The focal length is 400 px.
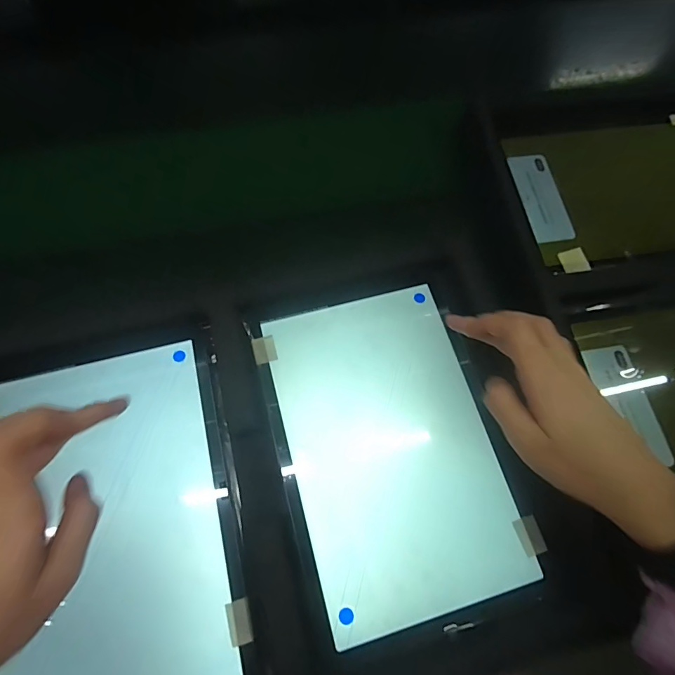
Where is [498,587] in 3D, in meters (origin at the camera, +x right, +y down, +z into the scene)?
(0.109, 0.170, 0.271)

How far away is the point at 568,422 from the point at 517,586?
0.139 metres

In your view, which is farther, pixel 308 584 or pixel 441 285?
pixel 441 285

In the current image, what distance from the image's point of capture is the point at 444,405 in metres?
0.316

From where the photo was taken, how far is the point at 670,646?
20.5 centimetres

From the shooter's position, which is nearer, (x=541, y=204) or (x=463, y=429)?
(x=463, y=429)

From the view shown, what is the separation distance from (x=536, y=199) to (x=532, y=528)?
0.288m

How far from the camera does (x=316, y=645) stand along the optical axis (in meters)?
0.254

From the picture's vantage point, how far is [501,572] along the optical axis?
27.4 cm

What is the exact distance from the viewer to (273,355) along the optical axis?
321 millimetres

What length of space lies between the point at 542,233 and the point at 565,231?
2.3 centimetres

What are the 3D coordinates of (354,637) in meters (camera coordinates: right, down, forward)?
(0.011, 0.194, 0.259)

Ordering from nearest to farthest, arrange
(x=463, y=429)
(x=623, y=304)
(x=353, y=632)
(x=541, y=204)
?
(x=353, y=632) → (x=463, y=429) → (x=623, y=304) → (x=541, y=204)

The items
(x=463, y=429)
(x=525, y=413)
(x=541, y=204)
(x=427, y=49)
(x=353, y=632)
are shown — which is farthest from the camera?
(x=427, y=49)

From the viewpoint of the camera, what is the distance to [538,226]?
1.220 ft

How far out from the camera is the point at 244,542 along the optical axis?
273 mm

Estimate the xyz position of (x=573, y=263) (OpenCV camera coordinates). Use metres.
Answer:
(0.212, -0.066, 0.359)

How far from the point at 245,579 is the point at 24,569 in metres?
0.130

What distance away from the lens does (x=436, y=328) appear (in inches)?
13.23

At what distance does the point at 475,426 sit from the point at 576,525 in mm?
93

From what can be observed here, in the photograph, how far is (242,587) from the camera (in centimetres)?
26.4

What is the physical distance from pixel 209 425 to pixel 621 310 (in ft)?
1.154

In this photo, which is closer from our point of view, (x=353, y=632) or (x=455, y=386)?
(x=353, y=632)
